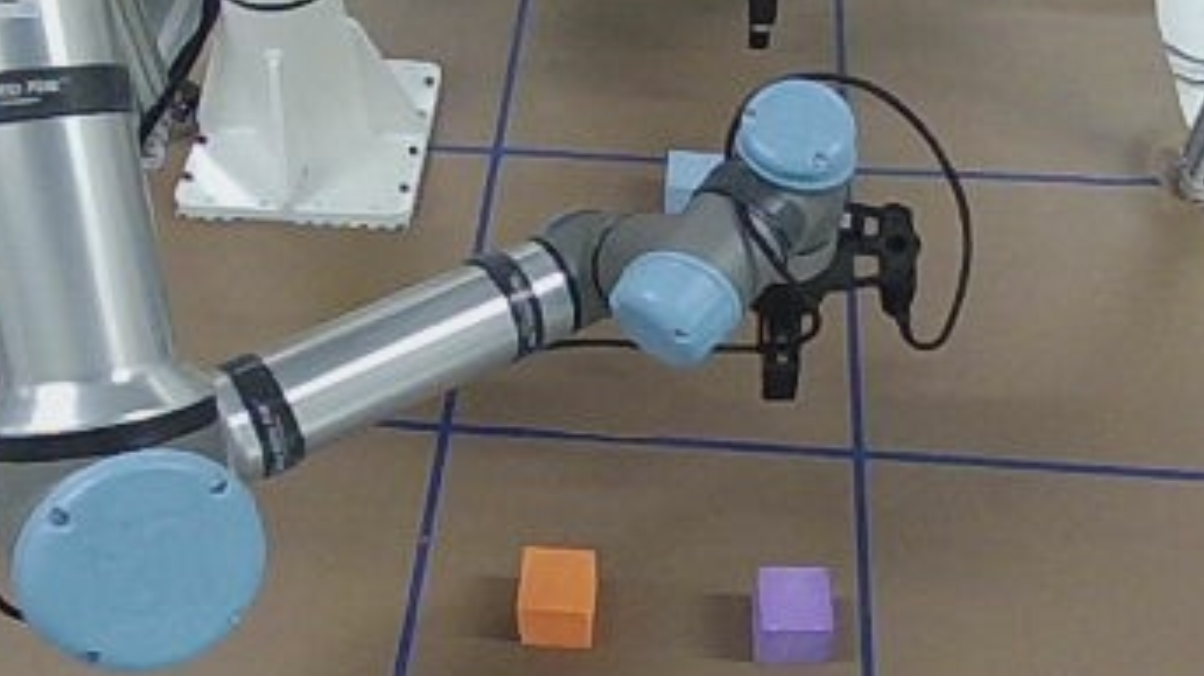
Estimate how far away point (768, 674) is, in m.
1.10
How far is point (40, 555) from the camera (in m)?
0.60
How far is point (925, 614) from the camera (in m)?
1.13
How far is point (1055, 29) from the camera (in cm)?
161.7
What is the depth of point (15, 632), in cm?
112.0
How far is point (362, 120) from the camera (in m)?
1.44
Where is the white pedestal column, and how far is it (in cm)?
(299, 110), 136.4 cm
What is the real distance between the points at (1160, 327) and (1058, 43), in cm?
46.6
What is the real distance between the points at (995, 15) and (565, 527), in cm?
92.6
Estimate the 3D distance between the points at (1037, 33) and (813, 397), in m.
0.67
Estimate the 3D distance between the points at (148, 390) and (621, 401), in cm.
68.3
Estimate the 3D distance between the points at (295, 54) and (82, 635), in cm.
86.6
